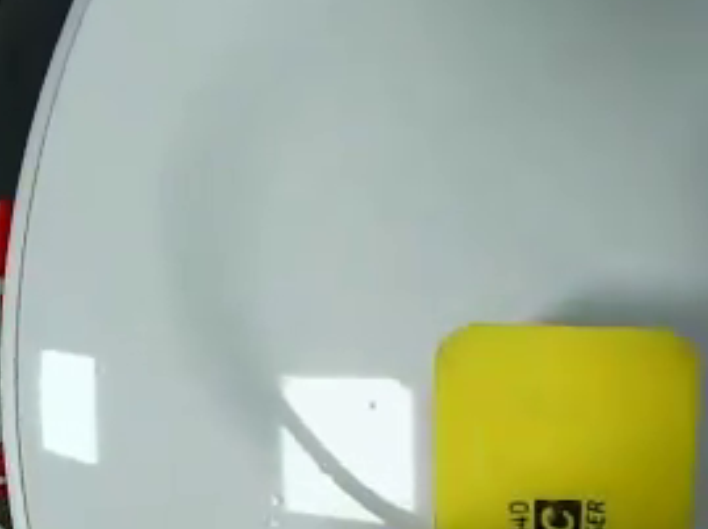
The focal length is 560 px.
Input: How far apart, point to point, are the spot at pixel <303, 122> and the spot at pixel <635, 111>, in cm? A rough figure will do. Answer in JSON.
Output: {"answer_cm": 10}
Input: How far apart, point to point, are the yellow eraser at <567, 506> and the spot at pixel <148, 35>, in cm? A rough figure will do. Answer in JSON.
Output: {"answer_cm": 24}
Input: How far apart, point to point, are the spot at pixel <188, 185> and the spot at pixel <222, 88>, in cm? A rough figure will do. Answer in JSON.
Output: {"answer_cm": 4}
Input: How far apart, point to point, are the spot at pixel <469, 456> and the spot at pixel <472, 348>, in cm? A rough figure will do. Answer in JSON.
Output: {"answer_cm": 2}
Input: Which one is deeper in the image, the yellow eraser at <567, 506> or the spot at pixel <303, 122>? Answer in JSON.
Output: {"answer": "spot at pixel <303, 122>"}
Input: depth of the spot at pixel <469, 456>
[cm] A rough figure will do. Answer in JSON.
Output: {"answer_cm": 9}
